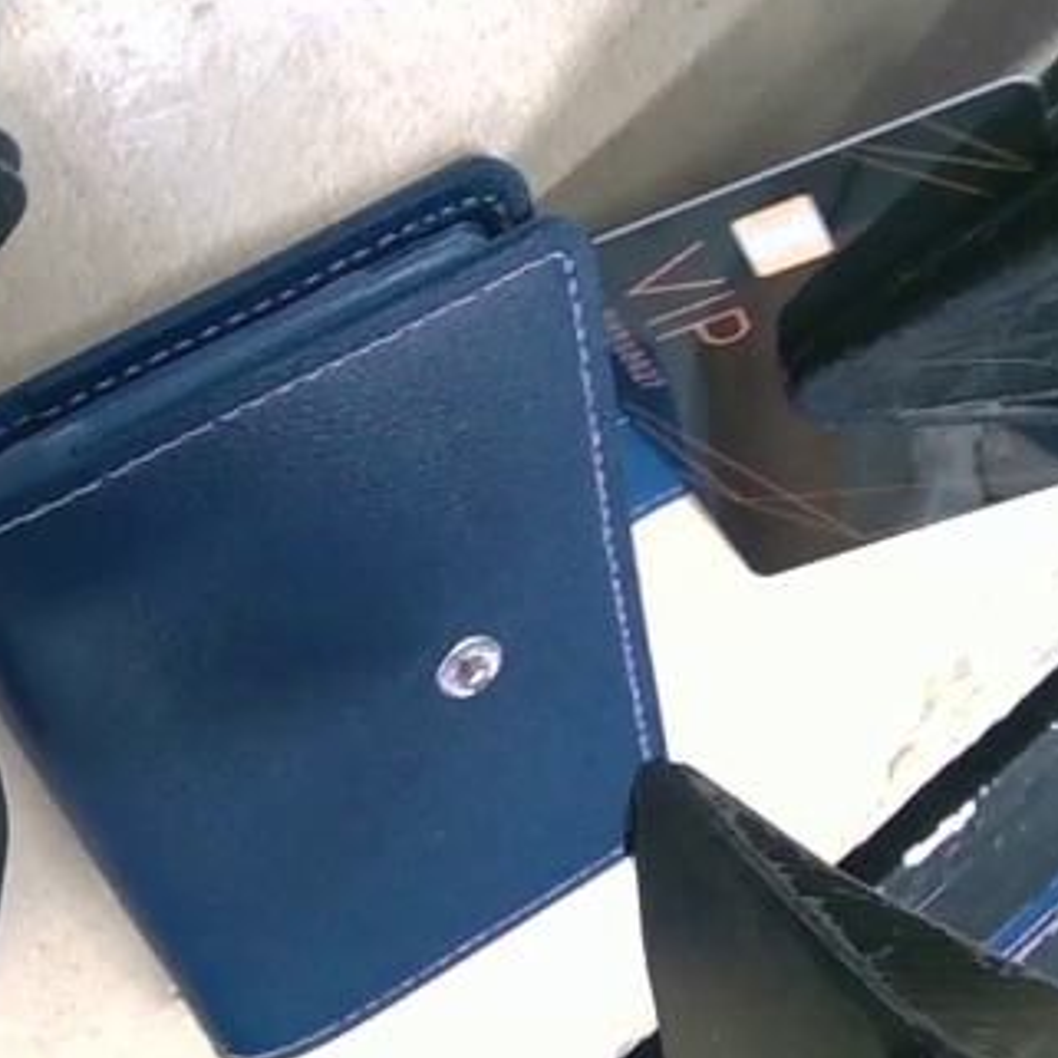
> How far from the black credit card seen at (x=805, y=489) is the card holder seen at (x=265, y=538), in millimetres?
It's about 79 mm.
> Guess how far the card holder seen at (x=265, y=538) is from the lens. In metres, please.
It's 0.157 m away.
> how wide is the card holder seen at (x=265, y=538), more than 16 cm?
No
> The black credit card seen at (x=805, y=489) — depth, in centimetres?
Approximately 19.2 cm.
